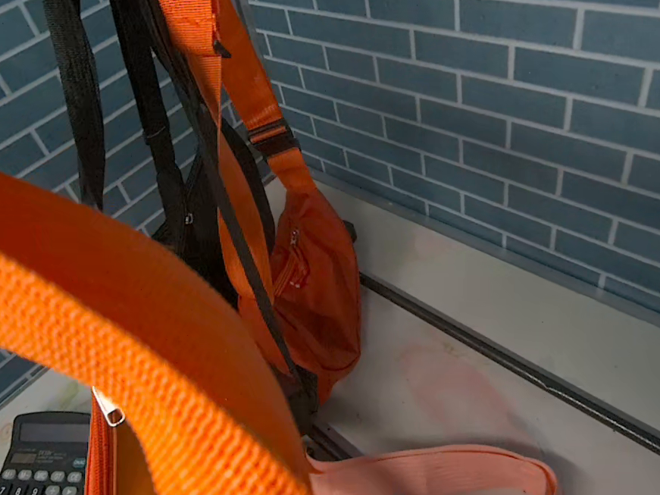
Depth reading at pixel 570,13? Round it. 47 cm.
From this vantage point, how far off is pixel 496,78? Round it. 56 cm.
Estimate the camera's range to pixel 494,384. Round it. 55 cm.
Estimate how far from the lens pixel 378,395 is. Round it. 57 cm.
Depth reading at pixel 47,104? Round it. 62 cm.
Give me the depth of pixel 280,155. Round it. 54 cm.
